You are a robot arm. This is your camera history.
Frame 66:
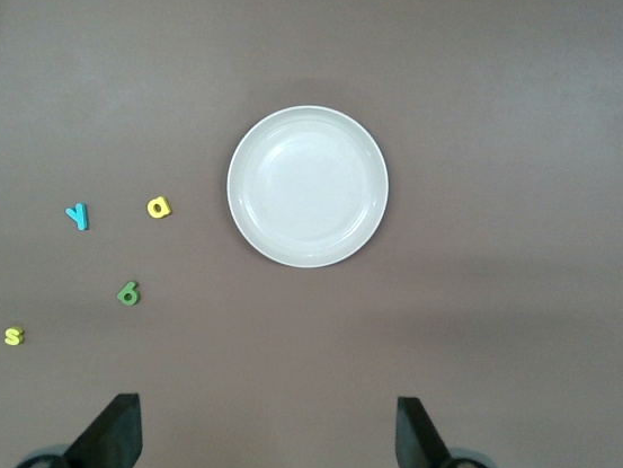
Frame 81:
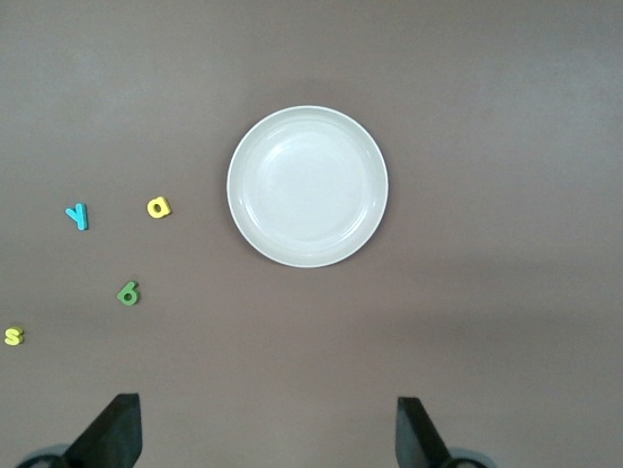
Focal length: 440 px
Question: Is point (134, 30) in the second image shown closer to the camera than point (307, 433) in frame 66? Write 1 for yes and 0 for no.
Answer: 1

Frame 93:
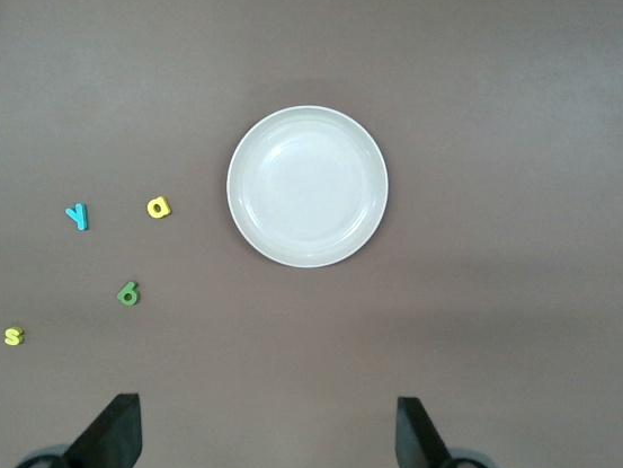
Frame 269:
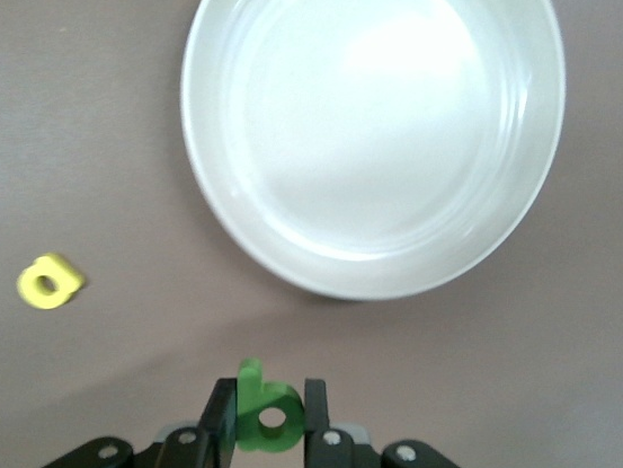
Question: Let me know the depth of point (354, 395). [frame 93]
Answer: 61.2 cm.

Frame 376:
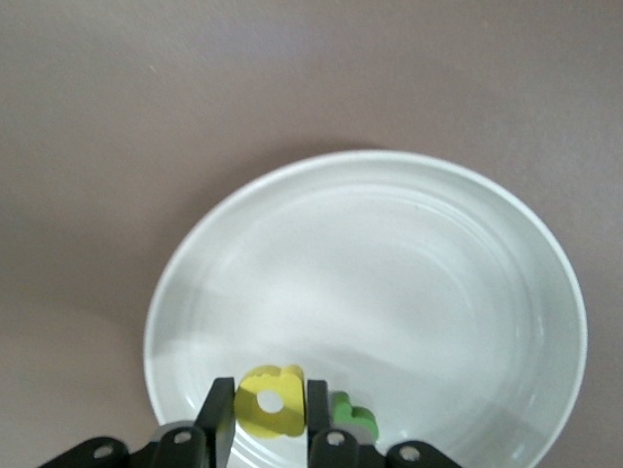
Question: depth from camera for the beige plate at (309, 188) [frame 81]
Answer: 55.9 cm.

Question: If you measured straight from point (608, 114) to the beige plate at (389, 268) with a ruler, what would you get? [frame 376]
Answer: 11.8 cm.

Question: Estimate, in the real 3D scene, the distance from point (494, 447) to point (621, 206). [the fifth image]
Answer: 13.2 cm.

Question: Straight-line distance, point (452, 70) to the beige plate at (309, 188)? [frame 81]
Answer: 22.5 cm.

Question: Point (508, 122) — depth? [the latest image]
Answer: 19.5 cm.

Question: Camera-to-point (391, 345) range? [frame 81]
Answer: 59.9 cm.

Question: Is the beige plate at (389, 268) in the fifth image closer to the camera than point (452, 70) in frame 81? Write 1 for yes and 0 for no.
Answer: 1

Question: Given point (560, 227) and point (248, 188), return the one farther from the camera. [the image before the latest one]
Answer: Point (560, 227).

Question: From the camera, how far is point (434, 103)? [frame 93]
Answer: 54.7 cm.

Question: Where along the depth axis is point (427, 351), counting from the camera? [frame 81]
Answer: 60.0 cm.

